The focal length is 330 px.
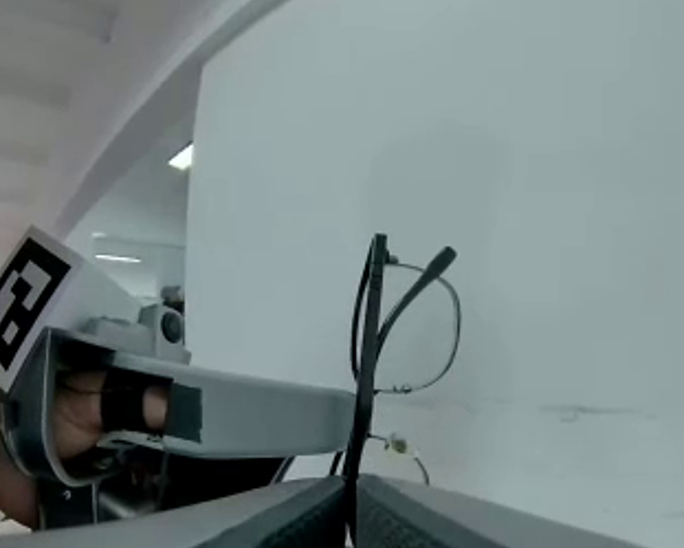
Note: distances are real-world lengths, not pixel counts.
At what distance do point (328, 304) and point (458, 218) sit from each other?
0.291 m

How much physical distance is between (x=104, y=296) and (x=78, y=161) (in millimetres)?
2767

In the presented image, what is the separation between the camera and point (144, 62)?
4.662 ft

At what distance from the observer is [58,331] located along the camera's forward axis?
10.5 centimetres

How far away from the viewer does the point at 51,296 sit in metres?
0.113

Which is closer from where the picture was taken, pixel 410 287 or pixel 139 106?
pixel 410 287

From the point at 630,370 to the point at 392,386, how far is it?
0.369m

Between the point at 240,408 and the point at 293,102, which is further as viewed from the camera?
the point at 293,102

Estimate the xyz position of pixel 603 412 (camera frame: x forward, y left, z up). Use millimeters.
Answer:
(353, -358, -181)

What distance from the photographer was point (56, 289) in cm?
11.5

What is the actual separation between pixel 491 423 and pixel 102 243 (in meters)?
5.295

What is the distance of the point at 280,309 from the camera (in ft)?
2.366

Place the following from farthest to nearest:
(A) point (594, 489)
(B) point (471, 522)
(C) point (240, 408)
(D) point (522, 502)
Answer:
1. (D) point (522, 502)
2. (A) point (594, 489)
3. (C) point (240, 408)
4. (B) point (471, 522)

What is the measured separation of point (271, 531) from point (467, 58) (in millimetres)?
688

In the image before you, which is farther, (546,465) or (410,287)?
(410,287)

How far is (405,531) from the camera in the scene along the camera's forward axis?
7.1cm

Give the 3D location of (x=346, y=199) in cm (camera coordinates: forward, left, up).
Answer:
(64.6, -0.8, 14.7)

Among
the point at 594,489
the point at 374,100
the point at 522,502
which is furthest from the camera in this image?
the point at 374,100

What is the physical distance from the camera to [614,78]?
1.252ft

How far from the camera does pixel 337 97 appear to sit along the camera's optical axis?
68.9 centimetres

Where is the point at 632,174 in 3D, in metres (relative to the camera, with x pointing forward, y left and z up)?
(0.366, -0.399, 0.149)

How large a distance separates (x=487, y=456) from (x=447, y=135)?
530 millimetres

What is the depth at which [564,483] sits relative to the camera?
36.4 cm
